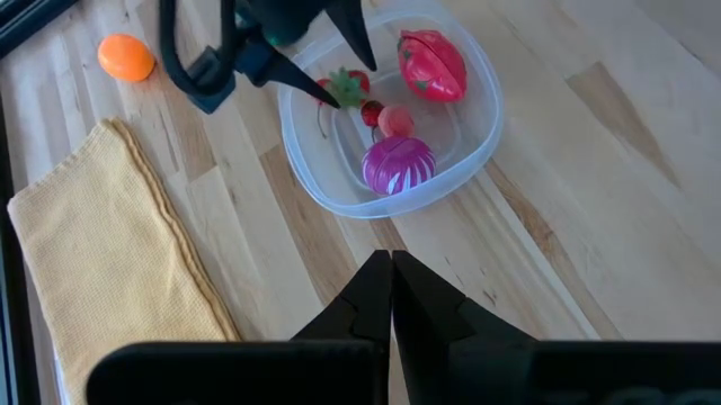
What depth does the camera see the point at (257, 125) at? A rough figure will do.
about 339 mm
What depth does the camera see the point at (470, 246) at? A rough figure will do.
about 266 mm
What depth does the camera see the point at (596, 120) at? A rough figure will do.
about 260 mm
